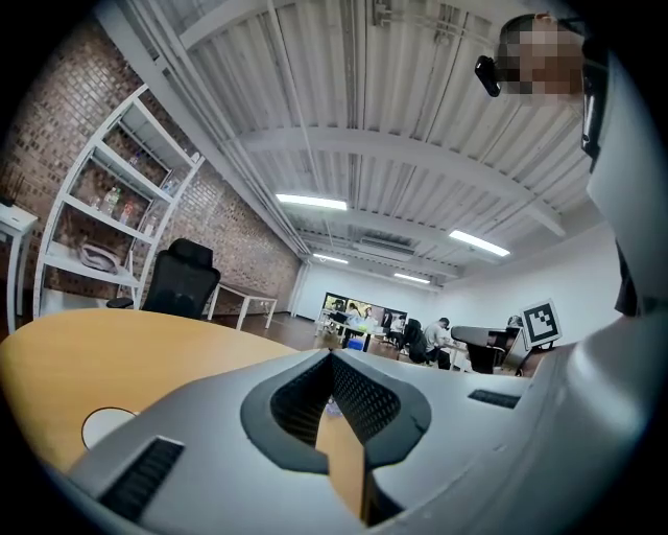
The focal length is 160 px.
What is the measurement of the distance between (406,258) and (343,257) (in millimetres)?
2064

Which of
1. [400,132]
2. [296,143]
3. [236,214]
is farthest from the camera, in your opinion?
[236,214]

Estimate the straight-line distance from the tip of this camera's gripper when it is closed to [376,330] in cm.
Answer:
233.2

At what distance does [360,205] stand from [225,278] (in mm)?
2930

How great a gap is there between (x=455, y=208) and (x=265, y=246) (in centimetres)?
405.2

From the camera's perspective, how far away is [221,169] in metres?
1.932

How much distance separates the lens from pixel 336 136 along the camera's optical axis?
148.9 centimetres

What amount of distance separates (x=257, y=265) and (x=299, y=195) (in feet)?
7.222

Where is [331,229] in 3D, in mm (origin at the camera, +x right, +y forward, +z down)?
(-51, 4233, -1031)

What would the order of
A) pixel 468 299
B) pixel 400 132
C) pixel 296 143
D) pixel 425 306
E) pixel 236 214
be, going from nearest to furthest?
1. pixel 400 132
2. pixel 296 143
3. pixel 236 214
4. pixel 468 299
5. pixel 425 306

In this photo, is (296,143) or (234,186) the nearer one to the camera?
(296,143)

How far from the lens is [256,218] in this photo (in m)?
3.153

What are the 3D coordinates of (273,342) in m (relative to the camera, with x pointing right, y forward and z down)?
(-0.302, 0.736, 0.384)

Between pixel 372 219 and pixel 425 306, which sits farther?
pixel 425 306

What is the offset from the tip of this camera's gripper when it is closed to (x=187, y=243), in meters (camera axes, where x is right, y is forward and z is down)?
(-1.039, 0.768, -0.217)

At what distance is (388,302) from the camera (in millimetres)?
5048

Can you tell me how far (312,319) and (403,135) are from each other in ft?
17.283

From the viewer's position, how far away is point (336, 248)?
15.560 feet

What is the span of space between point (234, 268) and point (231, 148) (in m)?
2.105

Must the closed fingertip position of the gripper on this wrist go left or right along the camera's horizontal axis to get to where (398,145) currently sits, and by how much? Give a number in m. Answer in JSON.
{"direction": "right", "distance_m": 0.684}

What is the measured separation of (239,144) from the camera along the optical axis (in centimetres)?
157.1

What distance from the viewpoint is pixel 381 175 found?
2.046m

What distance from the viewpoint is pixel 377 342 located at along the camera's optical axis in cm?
501.5

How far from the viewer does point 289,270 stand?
5.471 m

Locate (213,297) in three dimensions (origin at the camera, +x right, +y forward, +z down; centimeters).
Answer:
(-208.6, 235.0, 52.6)

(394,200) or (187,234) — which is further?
(394,200)

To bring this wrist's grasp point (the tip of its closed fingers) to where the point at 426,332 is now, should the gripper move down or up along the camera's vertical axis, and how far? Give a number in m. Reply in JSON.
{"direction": "down", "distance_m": 1.138}
